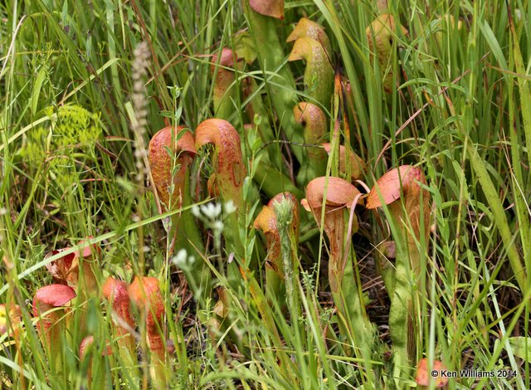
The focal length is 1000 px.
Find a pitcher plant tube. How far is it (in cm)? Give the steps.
Location: (406, 253)
Opposite edges: (403, 165), (406, 376)
Size in the image = √((406 - 403)² + (376 - 165)²) = 211 px
Physical size ≈ 20.0 cm
Distance from the camera = focal length · physical size / size in the image = 1000 · 20.0 / 211 = 94.8 cm
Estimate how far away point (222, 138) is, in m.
1.003
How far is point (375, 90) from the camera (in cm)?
105.8
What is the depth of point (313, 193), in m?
0.953
